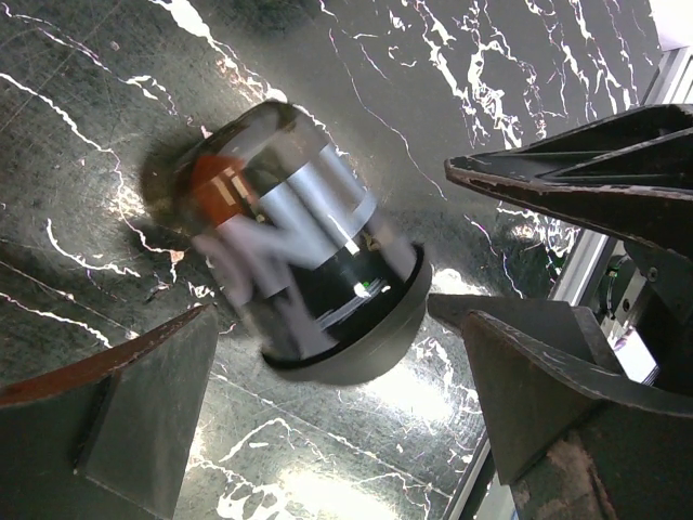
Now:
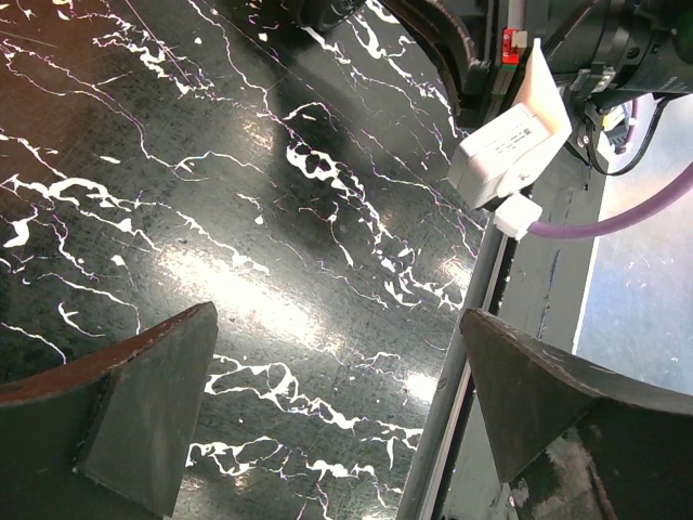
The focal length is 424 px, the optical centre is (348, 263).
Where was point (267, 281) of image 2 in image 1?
out of view
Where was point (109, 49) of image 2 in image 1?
out of view
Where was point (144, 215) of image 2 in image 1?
out of view
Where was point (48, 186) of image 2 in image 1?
out of view
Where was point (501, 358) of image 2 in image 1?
on the gripper
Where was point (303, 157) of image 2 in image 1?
[241, 502]
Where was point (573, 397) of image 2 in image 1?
on the gripper
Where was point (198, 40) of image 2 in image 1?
hidden
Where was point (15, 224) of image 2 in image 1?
out of view
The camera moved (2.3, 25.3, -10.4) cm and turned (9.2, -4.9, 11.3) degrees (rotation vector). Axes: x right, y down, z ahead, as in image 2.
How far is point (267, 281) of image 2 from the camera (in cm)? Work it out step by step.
Match in image 1: out of view, so can't triangulate
Depth by eye ≈ 28.9 cm
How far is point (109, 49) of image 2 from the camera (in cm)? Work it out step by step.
Match in image 1: out of view, so can't triangulate
Depth by eye ≈ 25.3 cm
